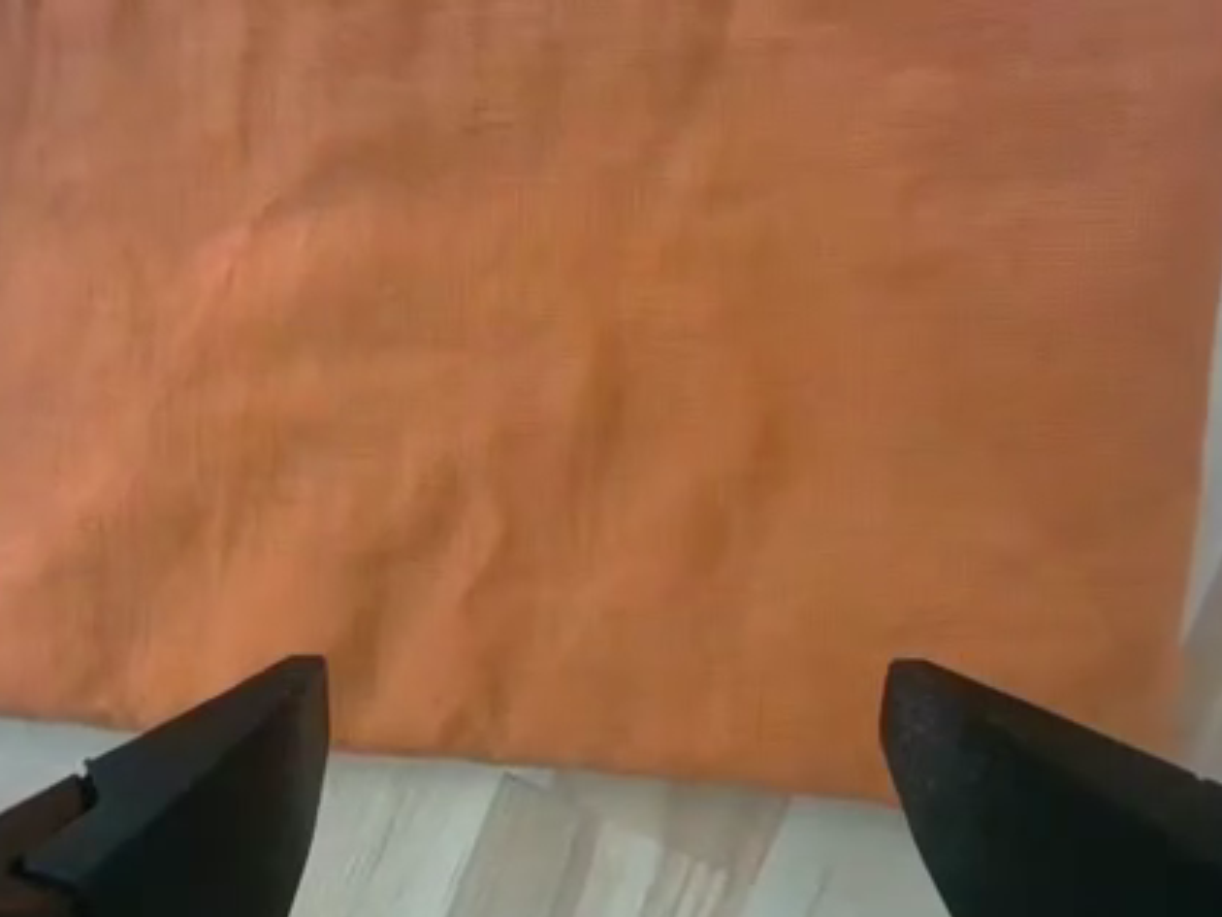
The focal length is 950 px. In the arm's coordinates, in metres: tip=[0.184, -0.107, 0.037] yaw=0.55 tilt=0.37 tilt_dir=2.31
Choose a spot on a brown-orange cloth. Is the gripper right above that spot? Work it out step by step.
Brown-orange cloth: at (577, 359)
Where the gripper would land: (606, 661)
Error right in the image ≈ -0.003 m
Error up in the image ≈ 0.047 m
Image right, in the arm's axes = (cos(yaw), sin(yaw)) = (cos(0.55), sin(0.55)) = (0.853, 0.523)
Image up, in the arm's axes = (-sin(yaw), cos(yaw)) = (-0.523, 0.853)
Move = error right × image right + error up × image up = -0.003 × (0.853, 0.523) + 0.047 × (-0.523, 0.853) = (-0.027, 0.039) m
Target = tip + move = (0.184, -0.107) + (-0.027, 0.039) = (0.157, -0.068) m
Length of the move = √((-0.027)² + 0.039²) = 0.047 m
Lined up (within 0.02 m)? 0.047 ≥ 0.02, so no
